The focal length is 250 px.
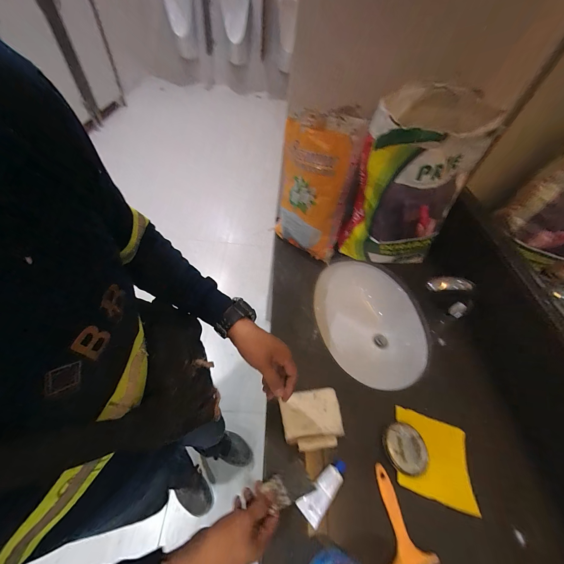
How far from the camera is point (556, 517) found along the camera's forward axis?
47.8 centimetres

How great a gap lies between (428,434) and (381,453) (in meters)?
0.111

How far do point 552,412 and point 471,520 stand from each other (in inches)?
11.63

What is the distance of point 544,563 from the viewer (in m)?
0.470

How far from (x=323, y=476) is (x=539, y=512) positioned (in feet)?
1.475

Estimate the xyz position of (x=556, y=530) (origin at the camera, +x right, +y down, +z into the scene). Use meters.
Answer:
(0.529, 0.478, 0.474)

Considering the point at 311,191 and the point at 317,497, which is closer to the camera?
the point at 317,497

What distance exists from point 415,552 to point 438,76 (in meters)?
1.025

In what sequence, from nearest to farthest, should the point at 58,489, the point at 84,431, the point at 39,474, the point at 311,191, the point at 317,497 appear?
1. the point at 58,489
2. the point at 39,474
3. the point at 84,431
4. the point at 317,497
5. the point at 311,191

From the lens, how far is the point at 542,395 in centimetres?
54.5

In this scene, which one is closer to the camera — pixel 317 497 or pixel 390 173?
pixel 317 497

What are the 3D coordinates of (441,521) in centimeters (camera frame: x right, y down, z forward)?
(36.9, 55.3, 56.8)

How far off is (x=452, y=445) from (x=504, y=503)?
0.551ft

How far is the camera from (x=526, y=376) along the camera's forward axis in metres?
0.576

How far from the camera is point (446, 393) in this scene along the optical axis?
67.8 cm

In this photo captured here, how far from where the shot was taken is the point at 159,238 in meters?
0.413

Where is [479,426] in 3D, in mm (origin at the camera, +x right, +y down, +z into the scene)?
(486, 357, 607)

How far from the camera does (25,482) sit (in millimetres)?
262

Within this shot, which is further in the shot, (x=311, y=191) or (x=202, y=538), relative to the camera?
(x=311, y=191)

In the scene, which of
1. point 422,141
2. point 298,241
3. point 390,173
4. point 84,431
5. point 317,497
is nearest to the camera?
point 84,431

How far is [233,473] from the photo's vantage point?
3.705 feet

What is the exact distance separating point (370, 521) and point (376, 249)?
65.2cm

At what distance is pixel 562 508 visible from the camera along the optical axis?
47.7 cm
